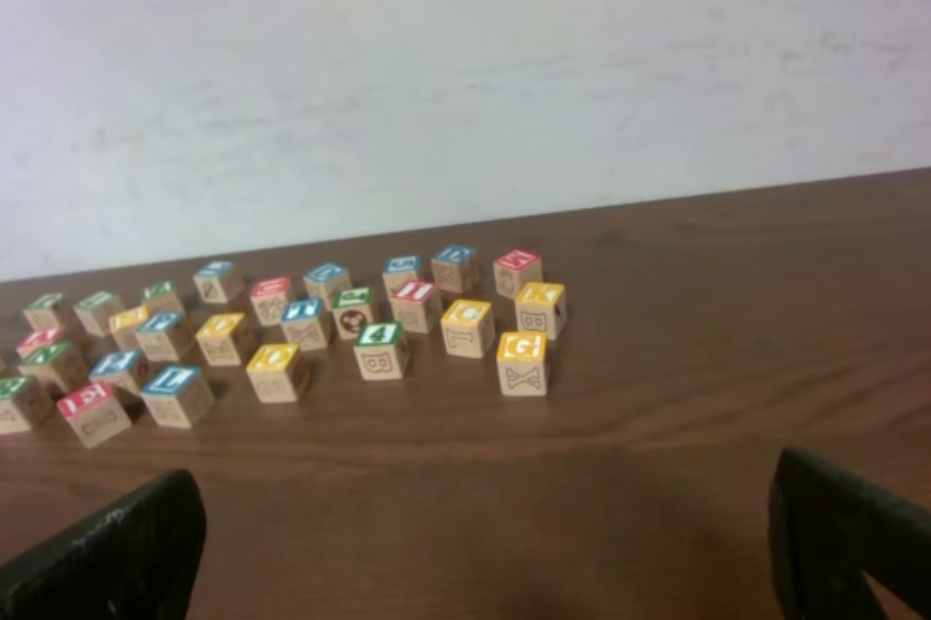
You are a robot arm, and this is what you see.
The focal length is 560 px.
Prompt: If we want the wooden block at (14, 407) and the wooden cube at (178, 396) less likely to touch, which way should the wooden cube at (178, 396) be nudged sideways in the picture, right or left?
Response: right

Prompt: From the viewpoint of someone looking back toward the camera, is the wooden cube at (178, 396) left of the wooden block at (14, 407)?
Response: yes

